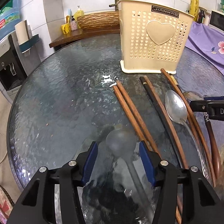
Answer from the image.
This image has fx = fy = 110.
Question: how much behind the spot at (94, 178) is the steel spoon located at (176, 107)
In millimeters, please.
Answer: 29 millimeters

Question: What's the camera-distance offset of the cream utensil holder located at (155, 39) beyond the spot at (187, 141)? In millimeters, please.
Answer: 26 millimeters

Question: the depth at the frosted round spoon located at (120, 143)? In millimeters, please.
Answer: 132 millimeters

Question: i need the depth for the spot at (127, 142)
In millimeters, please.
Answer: 131 millimeters

